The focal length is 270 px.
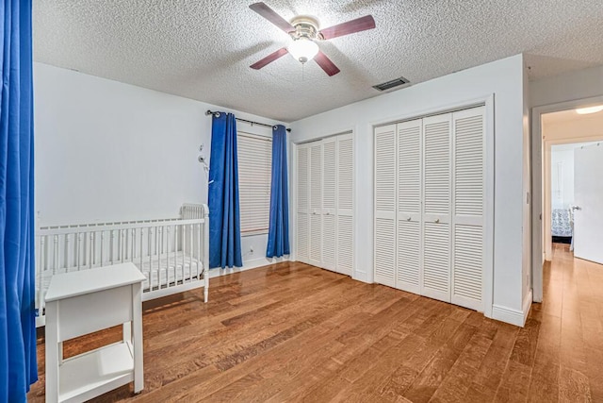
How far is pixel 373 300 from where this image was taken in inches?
111

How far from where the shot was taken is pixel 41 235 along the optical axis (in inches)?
82.3

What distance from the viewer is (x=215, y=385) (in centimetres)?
158

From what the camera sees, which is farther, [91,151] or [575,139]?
[575,139]

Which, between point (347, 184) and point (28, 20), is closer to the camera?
point (28, 20)

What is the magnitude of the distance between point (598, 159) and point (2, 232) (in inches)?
269

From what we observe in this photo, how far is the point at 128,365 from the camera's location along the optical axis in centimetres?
160

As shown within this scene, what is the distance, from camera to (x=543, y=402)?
4.73ft

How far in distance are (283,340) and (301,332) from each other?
184 mm

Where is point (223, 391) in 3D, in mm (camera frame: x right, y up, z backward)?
(-445, -1083, -1535)

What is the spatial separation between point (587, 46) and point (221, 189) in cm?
376

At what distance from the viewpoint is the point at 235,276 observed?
3.69m

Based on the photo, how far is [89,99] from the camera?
2.72 meters

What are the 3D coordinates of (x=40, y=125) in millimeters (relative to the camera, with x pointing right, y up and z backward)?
(-2420, 698, -2484)

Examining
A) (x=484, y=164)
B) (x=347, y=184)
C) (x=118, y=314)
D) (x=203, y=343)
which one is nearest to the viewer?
(x=118, y=314)

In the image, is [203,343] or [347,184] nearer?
[203,343]

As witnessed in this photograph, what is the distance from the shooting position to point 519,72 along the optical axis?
2.24 meters

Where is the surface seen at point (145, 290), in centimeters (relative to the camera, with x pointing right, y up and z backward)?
(-146, -83, -252)

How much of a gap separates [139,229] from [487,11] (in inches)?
141

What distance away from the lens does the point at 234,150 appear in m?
3.65

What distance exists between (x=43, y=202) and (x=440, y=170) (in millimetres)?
3859

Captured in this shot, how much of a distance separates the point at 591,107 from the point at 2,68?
4.18m

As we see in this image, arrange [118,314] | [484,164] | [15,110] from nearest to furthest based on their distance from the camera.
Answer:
[15,110]
[118,314]
[484,164]
